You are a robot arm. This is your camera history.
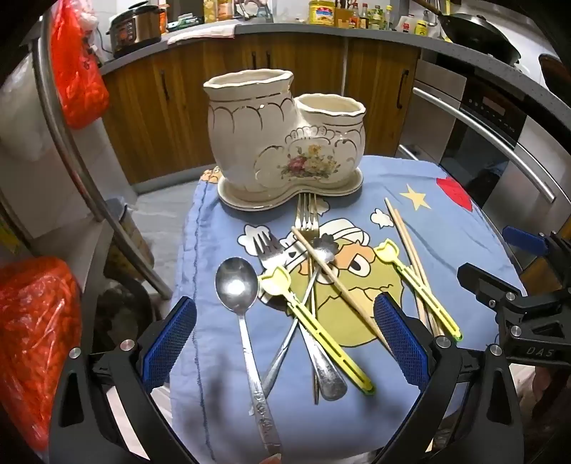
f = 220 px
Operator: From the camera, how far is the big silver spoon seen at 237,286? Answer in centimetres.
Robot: 18.8
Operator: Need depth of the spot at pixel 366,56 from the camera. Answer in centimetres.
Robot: 63.1
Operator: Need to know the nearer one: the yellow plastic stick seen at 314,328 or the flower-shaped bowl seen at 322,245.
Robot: yellow plastic stick
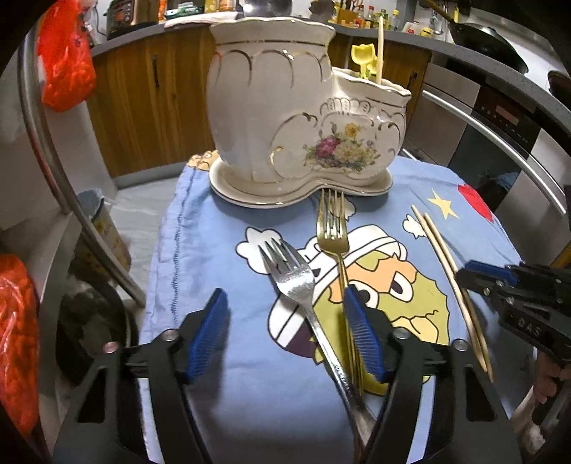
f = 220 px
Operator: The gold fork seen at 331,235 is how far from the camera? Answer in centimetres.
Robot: 18.0
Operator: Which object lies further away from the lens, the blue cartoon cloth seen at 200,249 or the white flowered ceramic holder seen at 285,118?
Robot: blue cartoon cloth
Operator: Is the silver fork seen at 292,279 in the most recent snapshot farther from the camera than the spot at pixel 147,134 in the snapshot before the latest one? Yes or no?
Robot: no
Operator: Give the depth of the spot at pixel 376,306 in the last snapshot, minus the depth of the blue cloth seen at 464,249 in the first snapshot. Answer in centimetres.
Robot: -8.0
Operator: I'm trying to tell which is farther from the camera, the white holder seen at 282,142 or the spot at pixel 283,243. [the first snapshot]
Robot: spot at pixel 283,243
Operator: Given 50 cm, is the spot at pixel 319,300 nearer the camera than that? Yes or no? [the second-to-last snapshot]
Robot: yes
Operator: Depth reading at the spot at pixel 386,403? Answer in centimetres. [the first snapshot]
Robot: 12.5
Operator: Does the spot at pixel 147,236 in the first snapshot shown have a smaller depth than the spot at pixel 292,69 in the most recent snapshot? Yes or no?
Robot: no
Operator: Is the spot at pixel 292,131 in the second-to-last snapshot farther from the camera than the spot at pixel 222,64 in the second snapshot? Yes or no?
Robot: yes
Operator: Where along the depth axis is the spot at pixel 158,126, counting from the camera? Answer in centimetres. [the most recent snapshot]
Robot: 77.8
